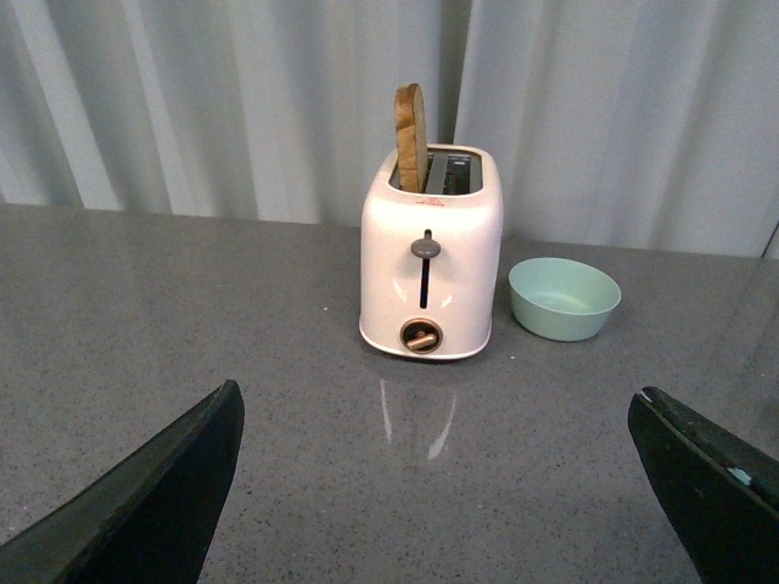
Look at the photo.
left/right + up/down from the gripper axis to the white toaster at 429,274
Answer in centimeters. It's 2.6 centimeters to the right and 12.0 centimeters down in the gripper's frame.
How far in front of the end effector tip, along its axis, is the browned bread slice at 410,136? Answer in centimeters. I'd say 38.2 centimeters.
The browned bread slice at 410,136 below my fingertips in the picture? No.
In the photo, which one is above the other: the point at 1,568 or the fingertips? The fingertips appear above the point at 1,568 in the photo.
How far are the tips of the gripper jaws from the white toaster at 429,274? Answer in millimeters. Around 318 millimeters, I'd say.
